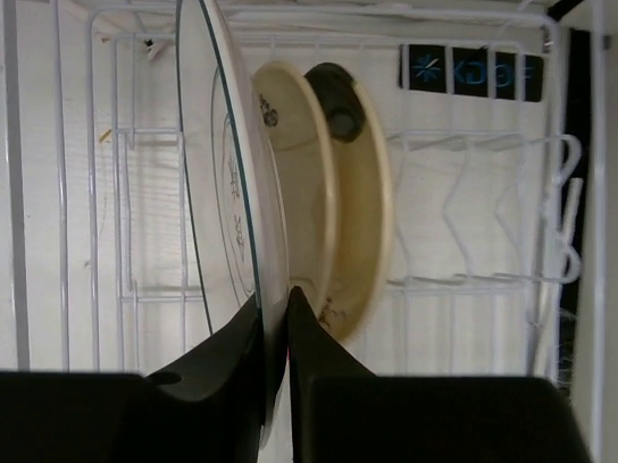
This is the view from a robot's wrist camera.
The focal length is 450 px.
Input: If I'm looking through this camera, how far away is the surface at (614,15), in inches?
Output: 12.6 in.
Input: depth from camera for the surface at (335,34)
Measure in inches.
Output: 12.6 in.
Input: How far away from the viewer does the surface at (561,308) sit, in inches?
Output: 13.2 in.
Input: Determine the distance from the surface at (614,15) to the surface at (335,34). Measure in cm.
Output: 19.7 cm.
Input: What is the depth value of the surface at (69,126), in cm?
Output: 30.4 cm.
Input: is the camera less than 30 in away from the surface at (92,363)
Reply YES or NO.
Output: YES.
